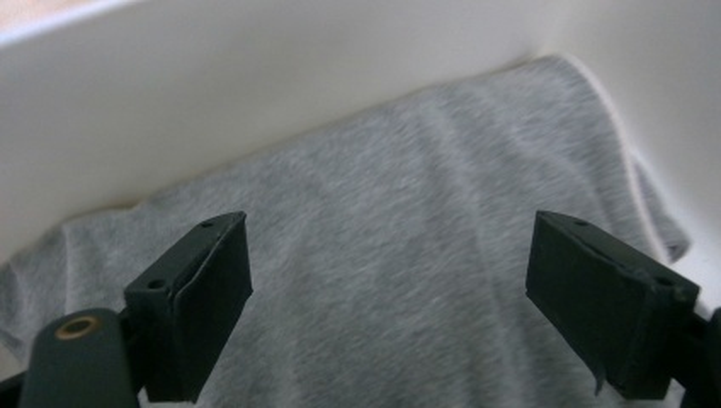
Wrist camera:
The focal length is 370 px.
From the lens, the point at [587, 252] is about 7 centimeters away.
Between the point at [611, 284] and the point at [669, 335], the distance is 1 centimeter.
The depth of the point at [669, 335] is 6 centimeters.
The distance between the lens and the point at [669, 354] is 6 centimeters.
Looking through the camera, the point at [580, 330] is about 8 centimeters away.
